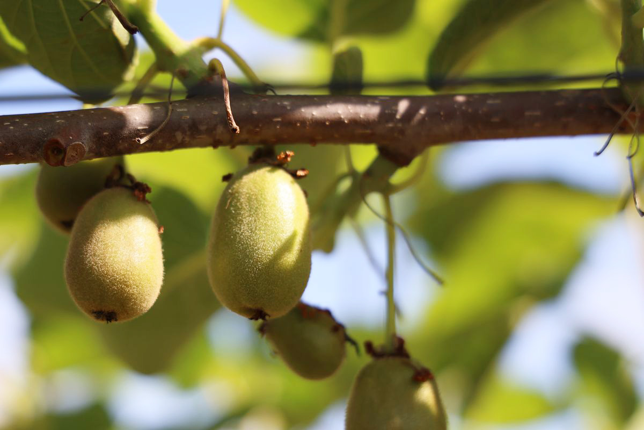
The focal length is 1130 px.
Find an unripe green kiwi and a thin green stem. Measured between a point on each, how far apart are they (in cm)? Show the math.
Unripe green kiwi: pixel (260, 243), depth ≈ 36.3 cm
Thin green stem: pixel (390, 277), depth ≈ 43.5 cm
Difference across the image ≈ 4.8 cm
Depth difference = 43.5 - 36.3 = 7.2 cm
Straight-line distance = sqrt(difference across the image^2 + depth difference^2) = sqrt(4.8^2 + 7.2^2) = 8.7 cm
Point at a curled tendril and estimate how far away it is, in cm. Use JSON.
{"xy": [403, 237], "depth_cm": 43.5}
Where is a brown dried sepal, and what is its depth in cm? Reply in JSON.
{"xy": [386, 353], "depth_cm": 41.8}
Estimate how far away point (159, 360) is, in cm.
51.2
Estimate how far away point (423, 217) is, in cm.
63.3
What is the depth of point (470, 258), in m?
0.63
